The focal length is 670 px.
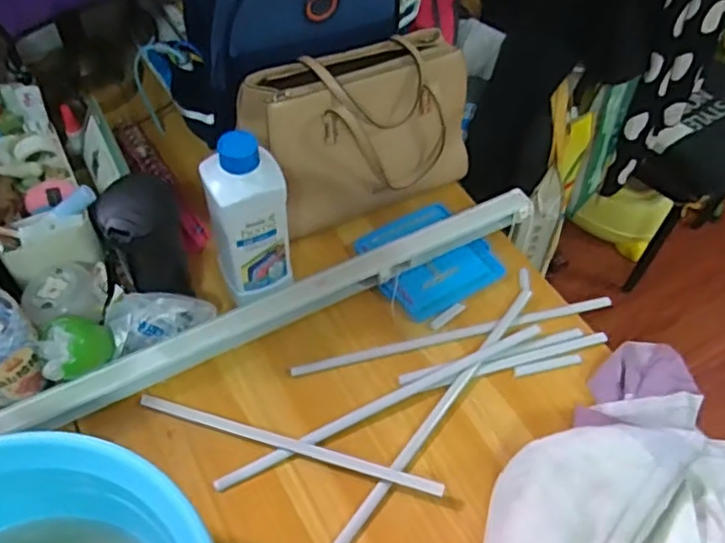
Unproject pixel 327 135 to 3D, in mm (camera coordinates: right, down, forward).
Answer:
(-42, -163, 798)

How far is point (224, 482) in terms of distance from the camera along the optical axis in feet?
2.250

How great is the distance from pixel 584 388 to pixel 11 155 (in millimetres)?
736

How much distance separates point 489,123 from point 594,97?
0.213 metres

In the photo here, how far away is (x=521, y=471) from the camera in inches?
25.25

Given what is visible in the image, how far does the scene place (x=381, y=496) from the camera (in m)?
0.686

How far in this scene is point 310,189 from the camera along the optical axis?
2.746 feet

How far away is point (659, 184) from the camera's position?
66.21 inches

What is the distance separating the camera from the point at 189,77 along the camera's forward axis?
894 mm

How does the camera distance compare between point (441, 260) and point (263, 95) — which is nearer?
point (263, 95)

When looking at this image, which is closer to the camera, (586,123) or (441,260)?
(441,260)

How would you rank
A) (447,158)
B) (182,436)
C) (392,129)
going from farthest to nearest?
1. (447,158)
2. (392,129)
3. (182,436)

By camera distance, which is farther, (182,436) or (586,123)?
(586,123)

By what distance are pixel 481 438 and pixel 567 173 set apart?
2.055ft

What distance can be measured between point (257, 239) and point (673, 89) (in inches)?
32.79

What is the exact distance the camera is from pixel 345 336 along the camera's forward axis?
797 mm

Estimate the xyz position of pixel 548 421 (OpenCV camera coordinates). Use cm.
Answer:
(20.6, 16.6, 73.7)

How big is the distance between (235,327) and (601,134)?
0.764 m

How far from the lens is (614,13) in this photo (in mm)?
1036

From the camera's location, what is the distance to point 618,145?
1.220 meters

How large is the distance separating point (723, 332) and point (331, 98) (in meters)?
1.394

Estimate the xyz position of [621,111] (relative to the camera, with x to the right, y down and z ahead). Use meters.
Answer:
(0.453, -0.281, 1.167)

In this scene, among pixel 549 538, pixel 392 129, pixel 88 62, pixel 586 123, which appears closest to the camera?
pixel 549 538
